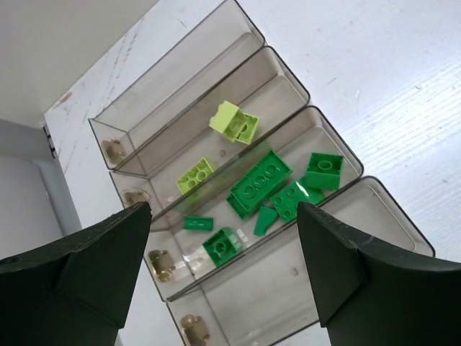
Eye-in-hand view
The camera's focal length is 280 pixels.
To get to the tray at column 256, row 302, does the green brick at column 324, row 169 need to travel up or down in the frame? Format: JSON
Answer:
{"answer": "down"}
Is 4 cm forward too far, in the sense that the gripper's fingertips would go past the green brick at column 324, row 169? Format: JSON
Answer:
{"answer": false}
Does a move to the right take the gripper toward the green brick at column 324, row 169? Format: JSON
Answer:
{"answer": true}
If the tray at column 256, row 302 moves to the left, does it get farther from the gripper? Format: JSON
Answer:
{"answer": false}
